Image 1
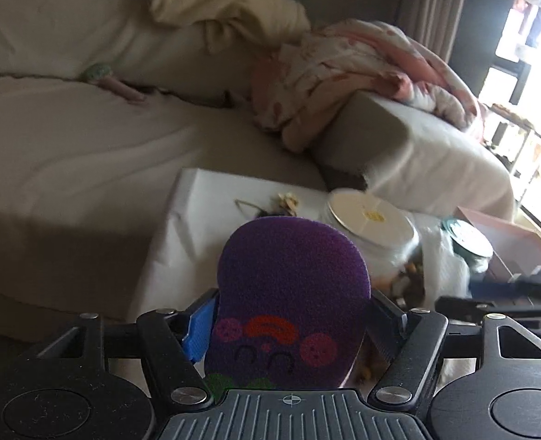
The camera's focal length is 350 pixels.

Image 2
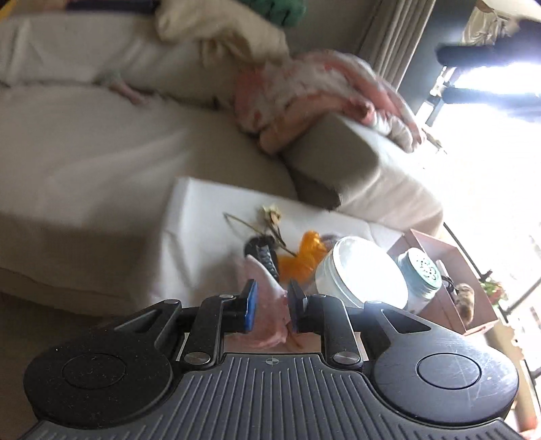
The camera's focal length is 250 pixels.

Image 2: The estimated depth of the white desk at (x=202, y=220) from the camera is 29.1 centimetres.
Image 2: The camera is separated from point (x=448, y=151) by 179.6 centimetres.
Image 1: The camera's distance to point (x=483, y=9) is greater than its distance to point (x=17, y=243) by 38.4 centimetres.
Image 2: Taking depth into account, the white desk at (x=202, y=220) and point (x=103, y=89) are 67.6 centimetres apart.
